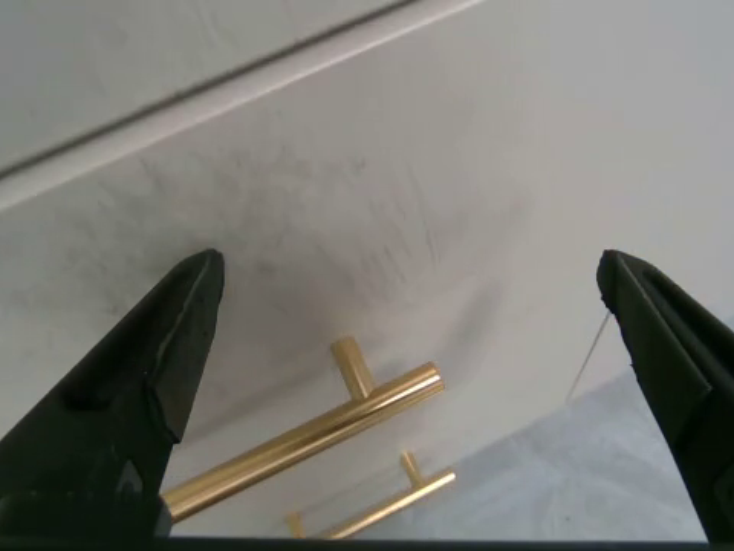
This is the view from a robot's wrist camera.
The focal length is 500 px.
> what depth is the surface at x=568, y=519 at
a: 26 centimeters b: 13 centimeters c: 52 centimeters d: 105 centimeters
c: 52 centimeters
> Please give distance of the surface at x=656, y=467 from the surface at x=500, y=521.
a: 17 centimeters b: 9 centimeters
a: 17 centimeters
> Checking: how far is the surface at x=656, y=467 from my camera right now?
a: 99 centimeters b: 27 centimeters c: 52 centimeters d: 189 centimeters
c: 52 centimeters
> Give an estimate of the distance between the surface at x=658, y=476 and the surface at x=480, y=511.
a: 11 centimeters b: 19 centimeters c: 6 centimeters
b: 19 centimeters
> Depth of the surface at x=549, y=462 from the viewer?
a: 556 centimeters b: 258 centimeters c: 55 centimeters d: 120 centimeters
c: 55 centimeters
> How far is the surface at x=549, y=462 from the surface at x=568, y=519?
a: 4 centimeters b: 6 centimeters
b: 6 centimeters
